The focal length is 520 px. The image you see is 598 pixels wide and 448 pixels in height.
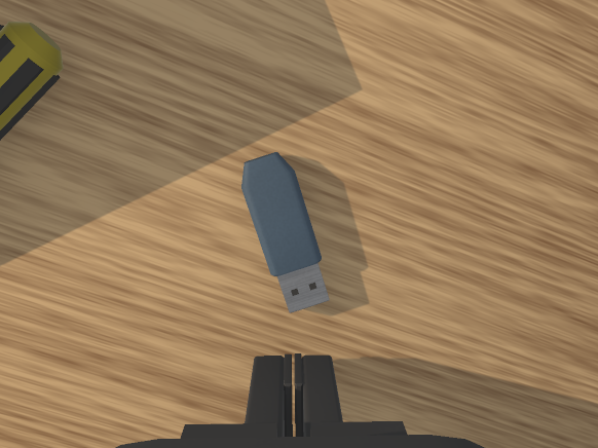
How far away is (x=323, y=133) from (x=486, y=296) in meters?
0.070

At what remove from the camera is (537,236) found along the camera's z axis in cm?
15.6

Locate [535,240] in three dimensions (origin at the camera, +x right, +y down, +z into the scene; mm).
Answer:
(71, 5, 156)

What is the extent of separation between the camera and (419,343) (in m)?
0.159

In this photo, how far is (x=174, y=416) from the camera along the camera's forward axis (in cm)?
15.6

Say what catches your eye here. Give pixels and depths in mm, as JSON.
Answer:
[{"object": "USB stick", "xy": [284, 229], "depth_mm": 140}]

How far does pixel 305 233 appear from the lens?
14.1 cm

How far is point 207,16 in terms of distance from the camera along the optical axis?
133 mm

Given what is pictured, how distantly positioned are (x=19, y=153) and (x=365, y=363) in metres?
0.114

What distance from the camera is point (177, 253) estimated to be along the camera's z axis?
0.146 metres

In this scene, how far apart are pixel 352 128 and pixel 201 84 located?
0.042 meters

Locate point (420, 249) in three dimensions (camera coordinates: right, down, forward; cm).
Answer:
(3.6, 0.7, 15.3)

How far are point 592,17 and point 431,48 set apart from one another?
46 millimetres

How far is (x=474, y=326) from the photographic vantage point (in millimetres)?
160

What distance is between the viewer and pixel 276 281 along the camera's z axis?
0.493 feet
